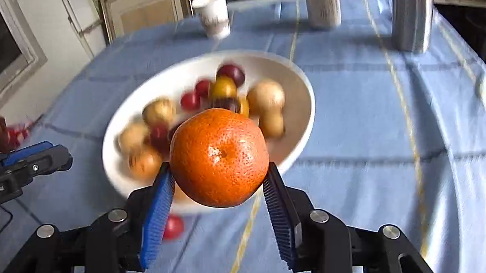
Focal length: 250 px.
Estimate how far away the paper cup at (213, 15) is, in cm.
52.6
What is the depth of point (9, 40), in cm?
101.8
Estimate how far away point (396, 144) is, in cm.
21.1
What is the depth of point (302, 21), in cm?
47.5
